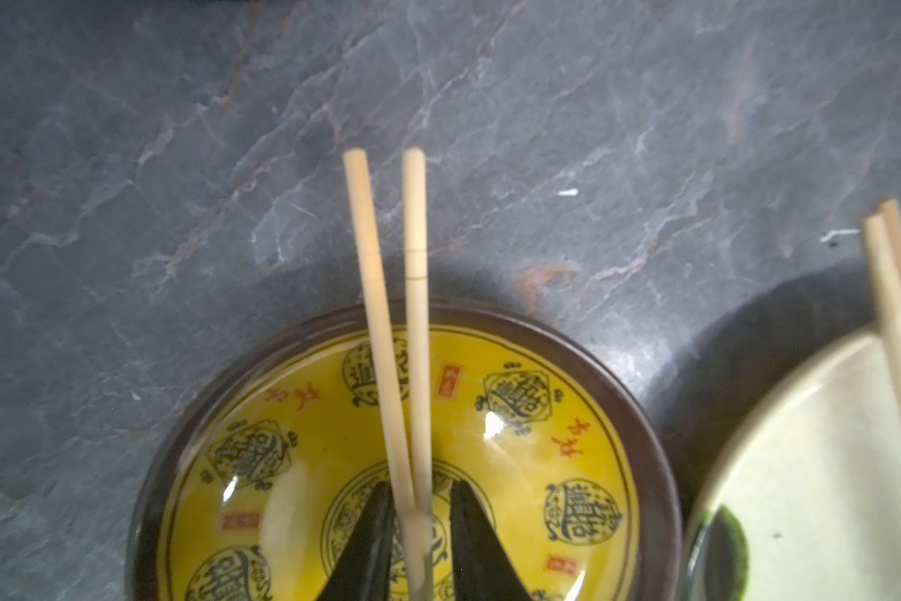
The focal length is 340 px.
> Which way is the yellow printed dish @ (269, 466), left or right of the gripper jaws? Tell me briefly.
In this image, the yellow printed dish @ (269, 466) sits on the gripper's left.
